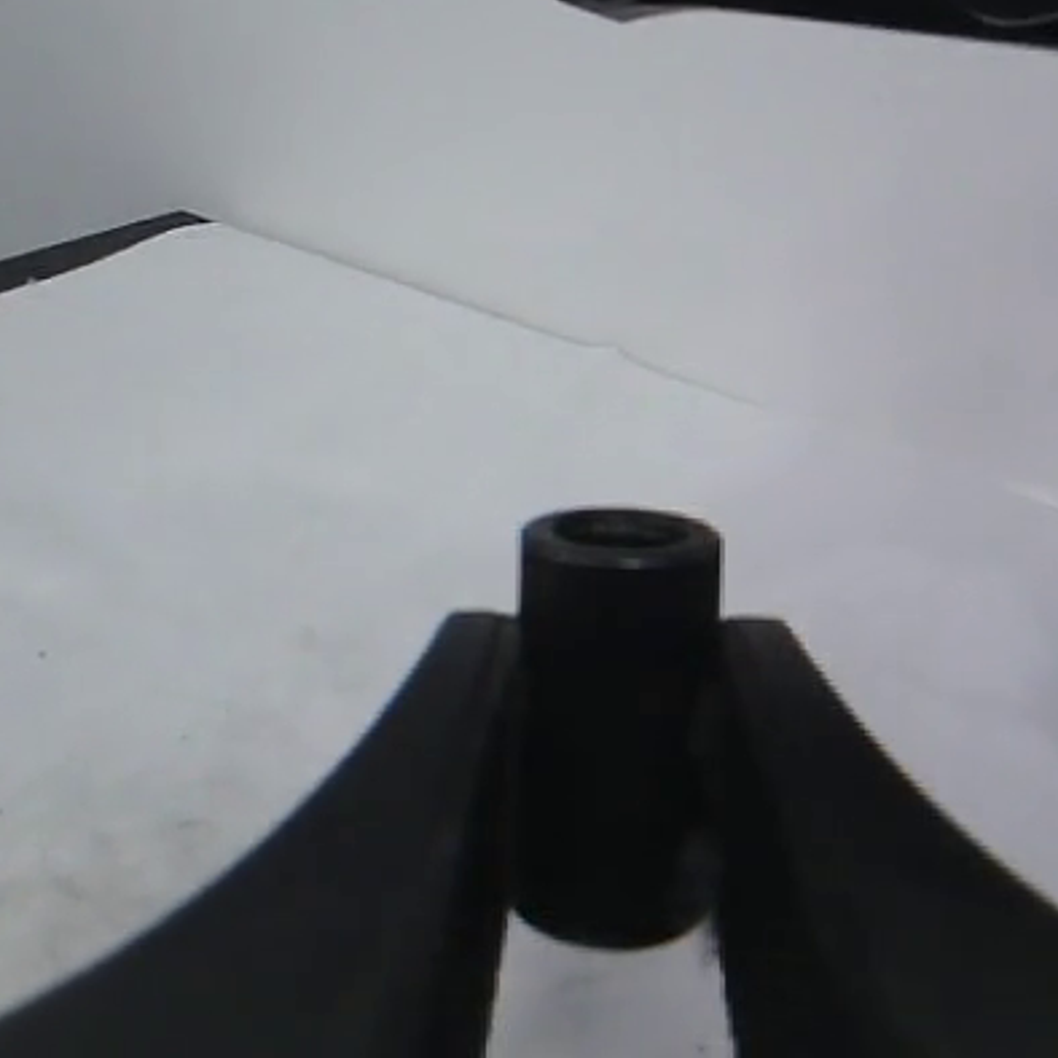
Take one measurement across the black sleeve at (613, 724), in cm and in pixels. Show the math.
Physical span ≈ 3.7 cm
Edges: (604, 946), (623, 509)
Apparent span = √((623 - 604)² + (946 - 509)²) = 437 px
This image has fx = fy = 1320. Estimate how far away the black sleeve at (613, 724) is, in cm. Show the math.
Depth = focal length × physical span / apparent span = 1320 × 3.7 / 437 = 11.2 cm
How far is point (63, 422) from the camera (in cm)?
58.0
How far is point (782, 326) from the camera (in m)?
0.74
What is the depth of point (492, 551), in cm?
55.5
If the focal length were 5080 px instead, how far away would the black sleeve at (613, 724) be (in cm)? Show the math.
Depth = focal length × physical span / apparent span = 5080 × 3.7 / 437 = 43.0 cm
